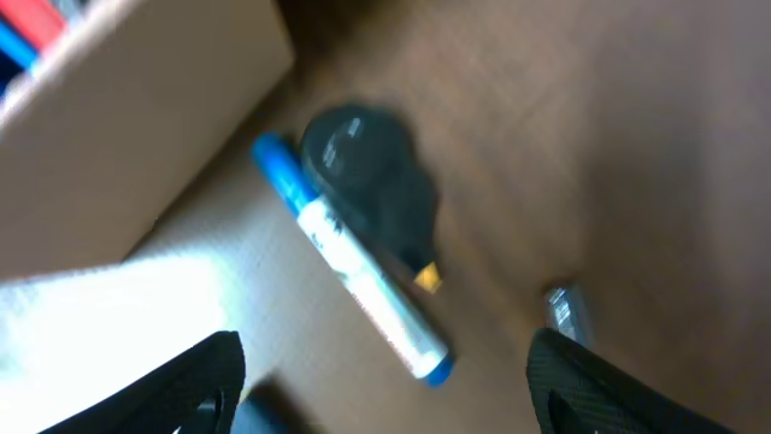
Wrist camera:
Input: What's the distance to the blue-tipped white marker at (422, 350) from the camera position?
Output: 17.7 centimeters
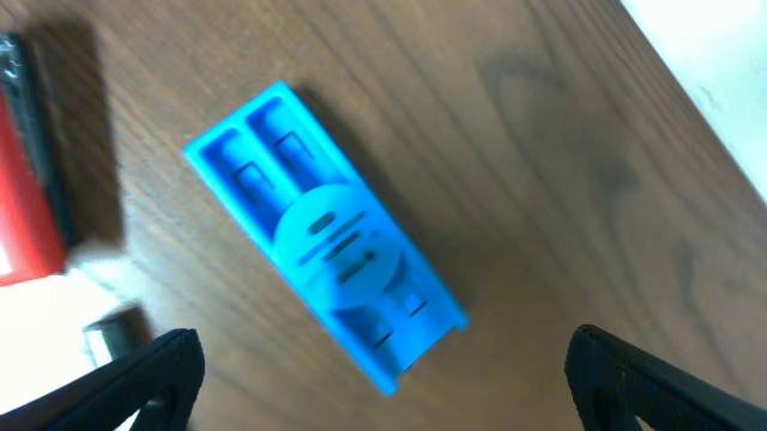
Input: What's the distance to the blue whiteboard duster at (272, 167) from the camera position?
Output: 16.3 centimeters
